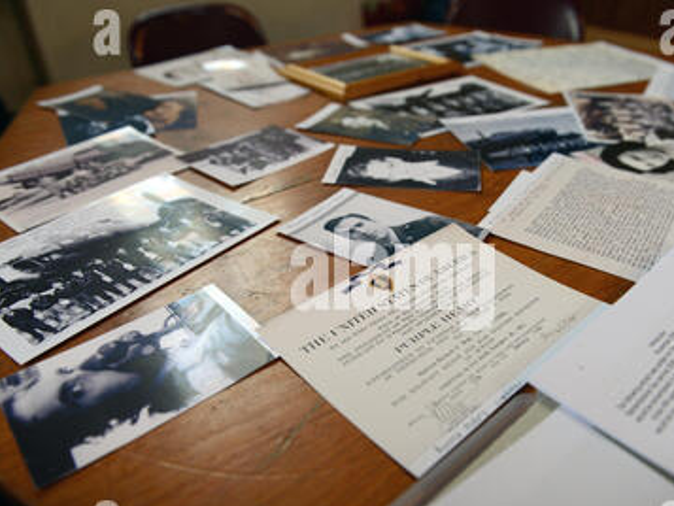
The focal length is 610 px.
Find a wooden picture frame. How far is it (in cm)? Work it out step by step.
Position in the image: (372, 82)
Edges: (284, 74), (461, 67)
Size in the image = √((461 - 284)² + (74 - 67)²) = 177 px
Physical size ≈ 21.6 cm
Depth = focal length × physical size / size in the image = 610 × 21.6 / 177 = 74.4 cm
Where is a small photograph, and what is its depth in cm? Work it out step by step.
Position in the image: (129, 384)
Edges: (16, 437), (253, 323)
Size in the image = √((253 - 16)² + (437 - 323)²) = 263 px
Physical size ≈ 15.0 cm
Depth = focal length × physical size / size in the image = 610 × 15.0 / 263 = 34.8 cm
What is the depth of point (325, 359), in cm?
35.8
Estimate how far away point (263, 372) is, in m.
0.356
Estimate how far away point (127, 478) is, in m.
0.304
